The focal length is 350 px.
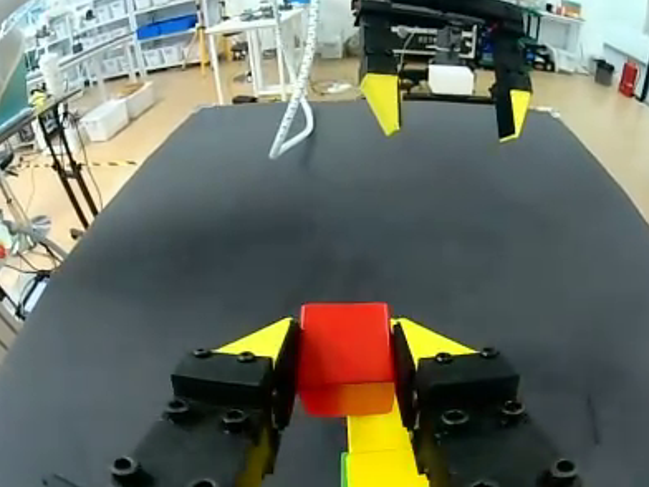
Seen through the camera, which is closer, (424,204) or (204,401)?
(204,401)

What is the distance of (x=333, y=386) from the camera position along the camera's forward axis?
9.4 cm

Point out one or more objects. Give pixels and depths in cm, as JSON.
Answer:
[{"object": "red cube", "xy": [341, 365], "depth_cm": 9.5}]

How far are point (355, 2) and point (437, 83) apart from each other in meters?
2.308

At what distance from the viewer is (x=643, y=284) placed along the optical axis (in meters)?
0.231

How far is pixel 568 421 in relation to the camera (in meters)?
0.169

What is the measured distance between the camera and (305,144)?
46.3 centimetres

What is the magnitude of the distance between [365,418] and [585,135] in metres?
2.846

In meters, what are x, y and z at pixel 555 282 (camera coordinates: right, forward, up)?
(0.198, 0.257, -0.040)

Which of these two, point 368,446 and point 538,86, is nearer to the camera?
point 368,446

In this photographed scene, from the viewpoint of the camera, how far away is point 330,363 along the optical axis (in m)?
0.096

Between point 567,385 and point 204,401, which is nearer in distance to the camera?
point 204,401

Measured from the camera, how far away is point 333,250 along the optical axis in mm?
314

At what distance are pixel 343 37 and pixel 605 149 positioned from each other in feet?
9.801

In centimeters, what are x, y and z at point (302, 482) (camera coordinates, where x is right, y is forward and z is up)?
(-1.7, 17.2, -14.3)

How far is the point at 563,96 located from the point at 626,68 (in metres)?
1.431

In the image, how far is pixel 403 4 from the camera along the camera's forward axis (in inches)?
7.78

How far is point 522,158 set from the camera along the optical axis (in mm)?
406
